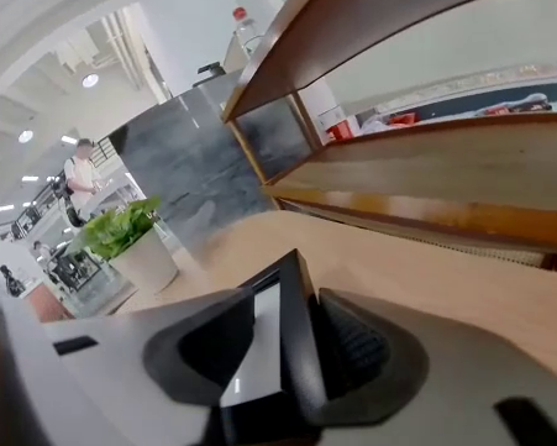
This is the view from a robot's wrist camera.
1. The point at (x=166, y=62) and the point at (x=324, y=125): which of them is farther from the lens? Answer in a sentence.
Of the point at (x=166, y=62) and the point at (x=324, y=125), the one farther from the camera is the point at (x=166, y=62).
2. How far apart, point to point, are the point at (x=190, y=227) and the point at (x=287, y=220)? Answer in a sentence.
The direct distance between the point at (x=190, y=227) and the point at (x=287, y=220) works out to 13.0 inches.
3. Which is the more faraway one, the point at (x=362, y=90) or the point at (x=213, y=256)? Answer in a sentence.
Of the pair the point at (x=362, y=90) and the point at (x=213, y=256), the one farther out is the point at (x=362, y=90).
